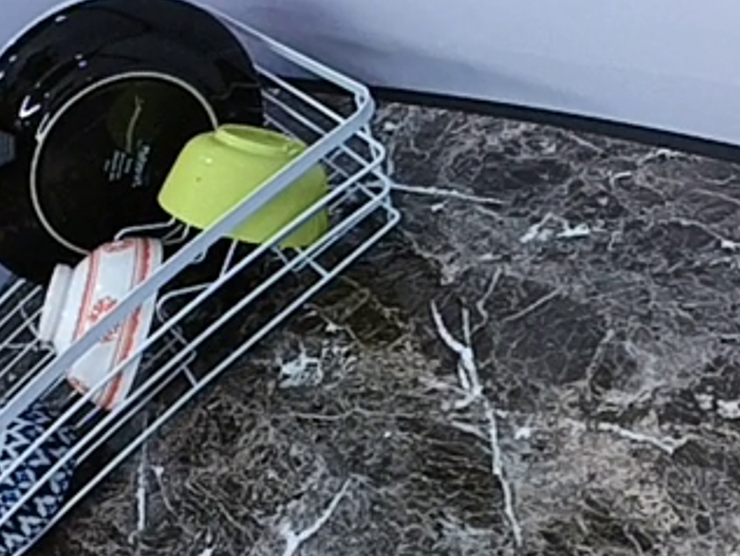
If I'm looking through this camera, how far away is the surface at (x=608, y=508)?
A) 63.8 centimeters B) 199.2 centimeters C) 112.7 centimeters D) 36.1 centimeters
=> D)
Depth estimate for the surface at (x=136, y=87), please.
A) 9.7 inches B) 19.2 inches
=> B)
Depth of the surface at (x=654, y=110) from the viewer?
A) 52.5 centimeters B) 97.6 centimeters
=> A)
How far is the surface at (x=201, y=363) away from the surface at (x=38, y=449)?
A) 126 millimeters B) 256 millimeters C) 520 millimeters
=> A)
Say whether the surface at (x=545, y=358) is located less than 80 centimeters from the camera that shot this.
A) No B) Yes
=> B)
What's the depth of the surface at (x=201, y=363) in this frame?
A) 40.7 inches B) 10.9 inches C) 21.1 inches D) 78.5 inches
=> C)
